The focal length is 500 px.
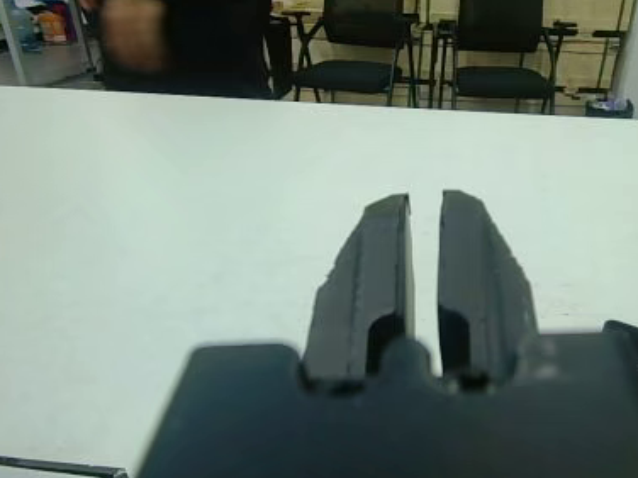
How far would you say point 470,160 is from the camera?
1.498 ft

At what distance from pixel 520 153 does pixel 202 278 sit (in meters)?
0.32

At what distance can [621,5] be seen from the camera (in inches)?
93.85

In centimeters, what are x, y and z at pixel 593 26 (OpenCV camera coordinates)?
(146.8, -116.1, 247.6)

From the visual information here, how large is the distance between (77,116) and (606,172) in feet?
1.86

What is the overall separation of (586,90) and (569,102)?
4.40 inches

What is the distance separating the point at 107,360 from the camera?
0.834ft

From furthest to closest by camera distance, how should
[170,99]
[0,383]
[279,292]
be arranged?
[170,99], [279,292], [0,383]

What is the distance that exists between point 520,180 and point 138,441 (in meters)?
0.33

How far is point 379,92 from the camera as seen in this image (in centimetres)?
245.1

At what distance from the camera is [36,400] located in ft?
0.77

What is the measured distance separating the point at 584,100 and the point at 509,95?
744 mm

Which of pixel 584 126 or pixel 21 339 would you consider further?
pixel 584 126

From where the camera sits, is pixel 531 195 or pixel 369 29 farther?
pixel 369 29

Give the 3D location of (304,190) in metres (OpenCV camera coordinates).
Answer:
(-0.011, -0.039, 0.412)

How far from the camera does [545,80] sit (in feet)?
7.49

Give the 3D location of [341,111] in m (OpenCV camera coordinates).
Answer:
(0.027, -0.155, 0.613)

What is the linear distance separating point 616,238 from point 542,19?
8.030ft

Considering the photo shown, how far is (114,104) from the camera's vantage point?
2.199 ft

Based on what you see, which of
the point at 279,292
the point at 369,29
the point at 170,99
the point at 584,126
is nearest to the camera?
the point at 279,292

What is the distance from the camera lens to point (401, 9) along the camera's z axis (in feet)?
8.25

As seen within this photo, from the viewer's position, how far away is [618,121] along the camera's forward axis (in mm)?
546

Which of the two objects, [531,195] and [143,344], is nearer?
[143,344]
